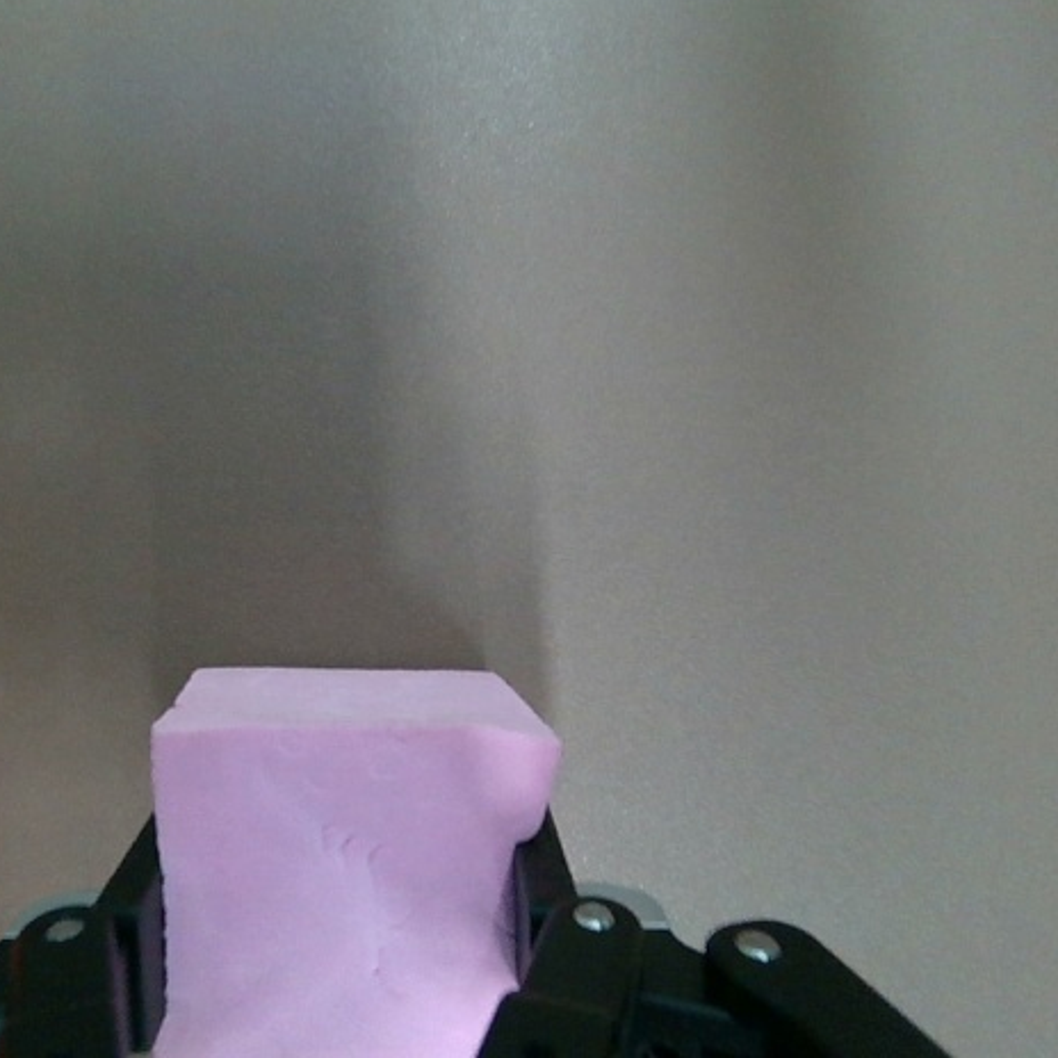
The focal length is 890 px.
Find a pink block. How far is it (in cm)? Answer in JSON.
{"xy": [347, 808], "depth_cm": 13.0}
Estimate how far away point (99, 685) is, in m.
0.196
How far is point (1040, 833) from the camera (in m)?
0.198
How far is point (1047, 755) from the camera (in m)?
0.200
